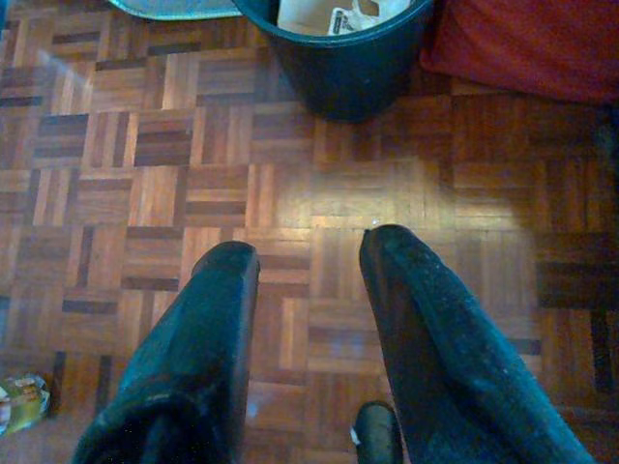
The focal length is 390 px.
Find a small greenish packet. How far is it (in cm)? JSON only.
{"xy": [19, 400], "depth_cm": 70.3}
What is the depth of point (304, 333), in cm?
70.5
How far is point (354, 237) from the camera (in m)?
0.711
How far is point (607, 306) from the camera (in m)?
0.628
